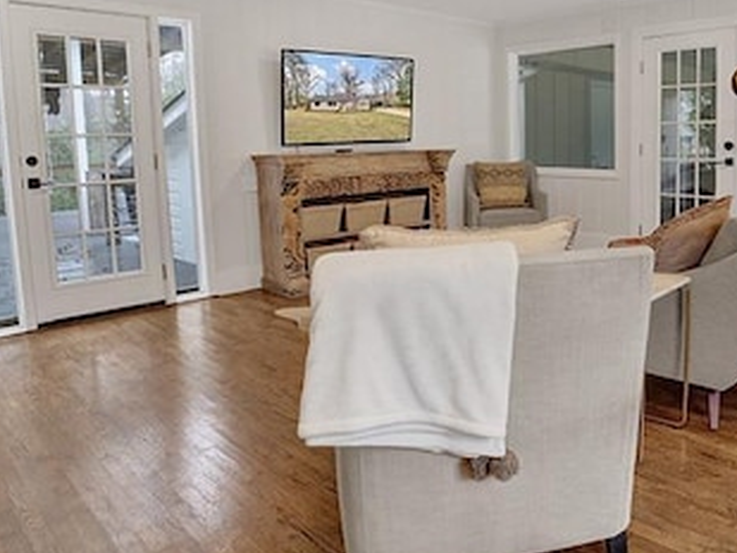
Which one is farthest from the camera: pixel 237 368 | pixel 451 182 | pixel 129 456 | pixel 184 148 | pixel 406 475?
pixel 451 182

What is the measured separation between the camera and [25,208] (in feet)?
14.0

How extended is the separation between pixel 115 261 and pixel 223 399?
194 centimetres

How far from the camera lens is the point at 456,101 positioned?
601 cm

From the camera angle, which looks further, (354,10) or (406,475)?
(354,10)

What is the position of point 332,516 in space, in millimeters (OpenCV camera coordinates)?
(-78, 719, 2113)

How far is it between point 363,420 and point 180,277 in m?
4.36

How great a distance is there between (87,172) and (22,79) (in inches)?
25.1

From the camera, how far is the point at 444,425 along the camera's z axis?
1.39m

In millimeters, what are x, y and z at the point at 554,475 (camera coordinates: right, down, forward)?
(460, 476, 1535)

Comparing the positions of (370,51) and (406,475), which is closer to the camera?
(406,475)

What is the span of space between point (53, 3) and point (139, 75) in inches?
23.2

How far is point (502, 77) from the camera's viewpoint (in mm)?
6228

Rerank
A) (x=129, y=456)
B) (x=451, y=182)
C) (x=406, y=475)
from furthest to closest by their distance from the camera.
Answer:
(x=451, y=182)
(x=129, y=456)
(x=406, y=475)

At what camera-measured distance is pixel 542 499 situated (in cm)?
155

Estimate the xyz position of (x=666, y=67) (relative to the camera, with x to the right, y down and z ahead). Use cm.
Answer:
(253, -177, 483)

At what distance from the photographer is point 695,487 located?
197cm

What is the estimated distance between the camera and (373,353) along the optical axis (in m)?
1.35

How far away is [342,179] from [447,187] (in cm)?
141

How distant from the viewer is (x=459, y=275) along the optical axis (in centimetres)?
130

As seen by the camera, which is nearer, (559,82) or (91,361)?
(91,361)

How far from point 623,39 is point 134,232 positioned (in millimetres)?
4146

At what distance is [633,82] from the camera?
200 inches
